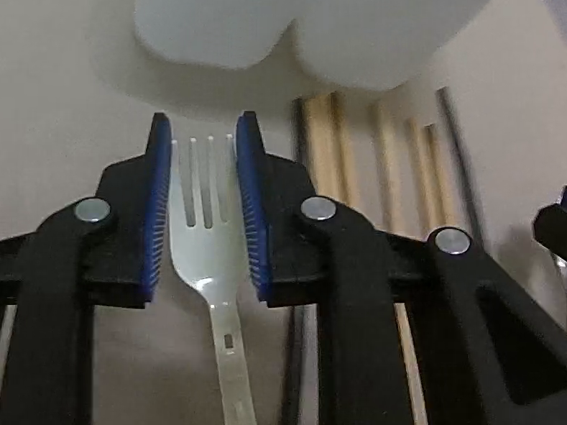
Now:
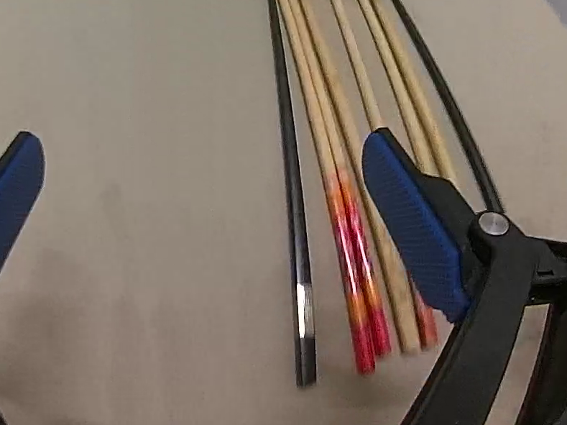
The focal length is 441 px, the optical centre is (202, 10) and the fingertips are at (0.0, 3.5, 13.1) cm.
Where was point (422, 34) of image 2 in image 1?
[481, 199]
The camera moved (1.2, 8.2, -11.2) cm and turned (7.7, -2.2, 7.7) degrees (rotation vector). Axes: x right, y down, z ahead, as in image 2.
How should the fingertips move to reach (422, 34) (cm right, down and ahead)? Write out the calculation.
Same point in image 1: (481, 199)
Lens distortion: too large to triangulate
Depth ≈ 26.7 cm
Right of the camera ≈ 14.7 cm
Down from the camera ≈ 1.6 cm
From the fingertips = (right, down, depth) - fingertips = (14.7, 1.6, 26.7) - (0.0, 3.5, 13.1) = (14.7, -1.9, 13.6) cm
Between the fingers? no
